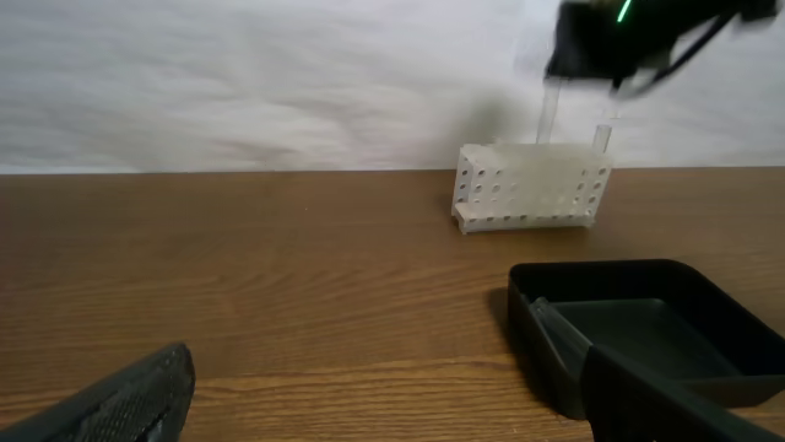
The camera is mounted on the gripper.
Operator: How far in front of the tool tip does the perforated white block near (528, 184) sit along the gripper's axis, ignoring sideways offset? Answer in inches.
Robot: About 14.9 inches along the axis.
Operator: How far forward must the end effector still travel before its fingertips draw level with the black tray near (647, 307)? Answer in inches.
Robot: Around 9.4 inches forward.
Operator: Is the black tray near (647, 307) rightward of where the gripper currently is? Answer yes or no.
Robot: Yes.
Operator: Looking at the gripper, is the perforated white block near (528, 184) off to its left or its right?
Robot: Easy: right.
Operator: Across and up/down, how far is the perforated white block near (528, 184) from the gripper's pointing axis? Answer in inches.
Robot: Move the gripper 6.3 inches right and 3.7 inches down.
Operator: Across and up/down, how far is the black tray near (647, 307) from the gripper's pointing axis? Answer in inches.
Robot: To line the gripper up with the black tray near (647, 307) in its own frame, it should move 9.7 inches right and 6.6 inches down.
